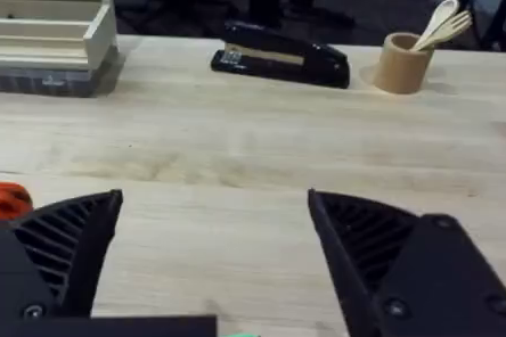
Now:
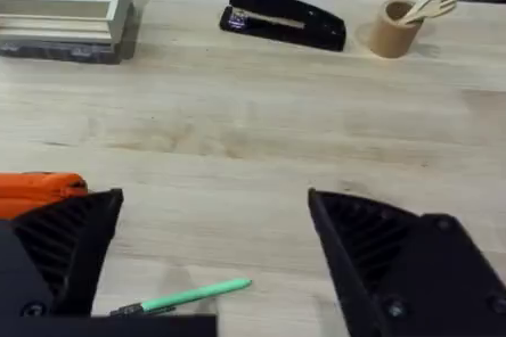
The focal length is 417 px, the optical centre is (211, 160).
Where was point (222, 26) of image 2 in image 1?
[214, 66]
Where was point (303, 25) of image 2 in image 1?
[302, 60]
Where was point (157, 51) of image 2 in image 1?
[141, 87]
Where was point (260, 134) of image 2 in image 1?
[260, 163]
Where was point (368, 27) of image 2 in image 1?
[372, 69]
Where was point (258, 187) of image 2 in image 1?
[261, 218]
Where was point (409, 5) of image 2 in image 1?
[416, 37]
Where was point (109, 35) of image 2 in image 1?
[87, 61]
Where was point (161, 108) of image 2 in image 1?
[140, 137]
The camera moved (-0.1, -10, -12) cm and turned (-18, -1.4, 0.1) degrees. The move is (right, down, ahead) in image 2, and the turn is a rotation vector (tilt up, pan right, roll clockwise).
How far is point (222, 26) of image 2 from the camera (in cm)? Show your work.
In image 1: (214, 66)
Lens distortion: small
With the camera's turn undone = (214, 66) rotated by (18, 1.4, -0.1) degrees = (225, -88)
Disparity in y = -88 - 26 = -114 px
Pixels from centre = -88 - 160 = -248 px
Depth = (focal length × move down - pixels from centre × move ahead) / disparity = (417 × (-10) - (-248) × (-12)) / (-114) = (-4170 - 2976) / (-114) = -7146 / (-114) = 62.7 cm
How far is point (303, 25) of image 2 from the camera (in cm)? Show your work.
In image 1: (302, 60)
Lens distortion: small
With the camera's turn undone = (302, 60) rotated by (18, 1.4, -0.1) degrees = (326, -97)
Disparity in y = -97 - 25 = -122 px
Pixels from centre = -97 - 160 = -257 px
Depth = (focal length × move down - pixels from centre × move ahead) / disparity = (417 × (-10) - (-257) × (-12)) / (-122) = (-4170 - 3084) / (-122) = -7254 / (-122) = 59.5 cm
